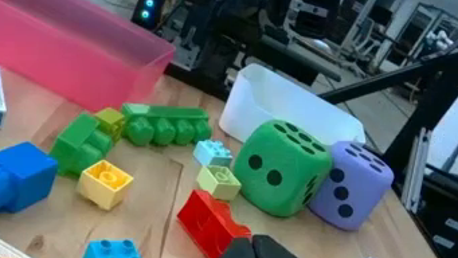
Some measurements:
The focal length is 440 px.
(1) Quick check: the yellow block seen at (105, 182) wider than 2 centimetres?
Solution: Yes
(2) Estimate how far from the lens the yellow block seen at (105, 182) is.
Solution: 34.6 centimetres
